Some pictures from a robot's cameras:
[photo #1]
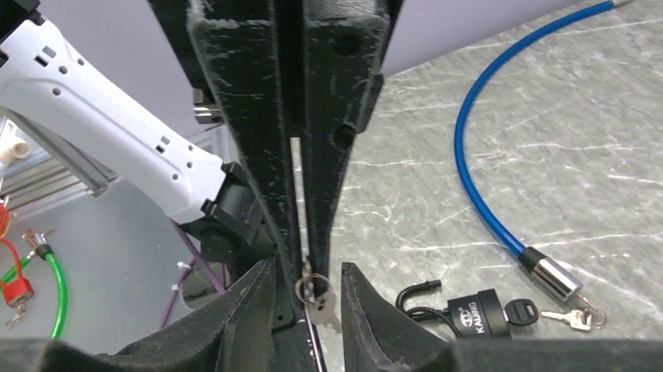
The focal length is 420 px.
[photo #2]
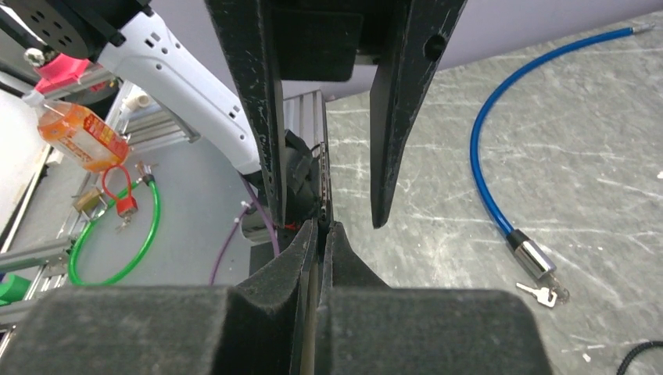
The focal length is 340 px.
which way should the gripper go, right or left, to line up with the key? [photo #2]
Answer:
right
